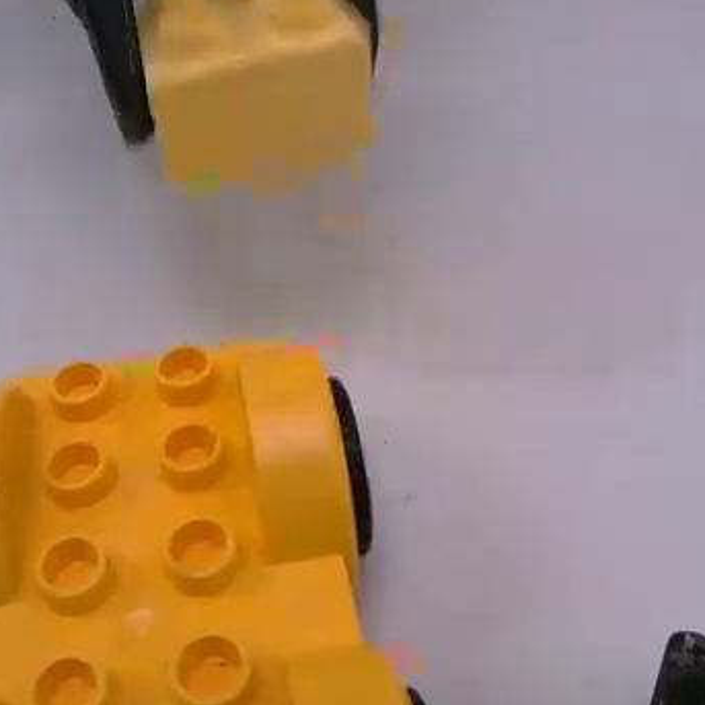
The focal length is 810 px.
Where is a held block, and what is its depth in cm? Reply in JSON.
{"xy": [257, 75], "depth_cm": 11.8}
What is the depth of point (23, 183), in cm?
21.1
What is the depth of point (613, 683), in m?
0.107
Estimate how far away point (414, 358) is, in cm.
15.3
